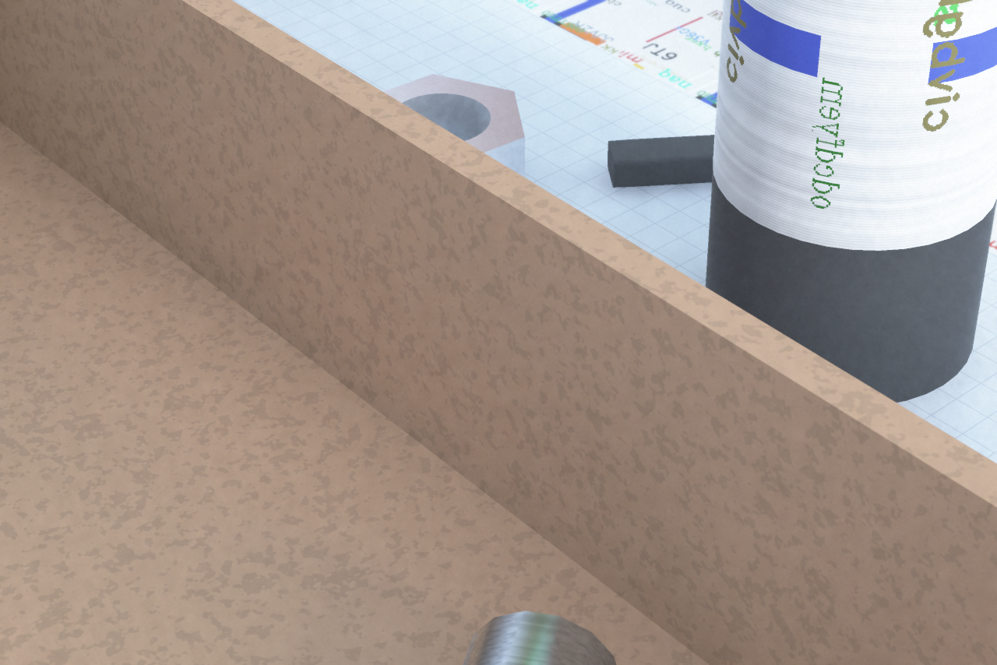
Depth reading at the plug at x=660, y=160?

49.7 cm

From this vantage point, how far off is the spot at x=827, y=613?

33.2 cm

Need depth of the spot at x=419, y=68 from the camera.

55.2 cm

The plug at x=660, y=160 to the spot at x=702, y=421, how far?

16.9 cm

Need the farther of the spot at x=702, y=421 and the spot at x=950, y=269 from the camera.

the spot at x=950, y=269

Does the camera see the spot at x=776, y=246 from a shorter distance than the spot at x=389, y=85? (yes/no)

yes

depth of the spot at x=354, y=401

42.8 cm

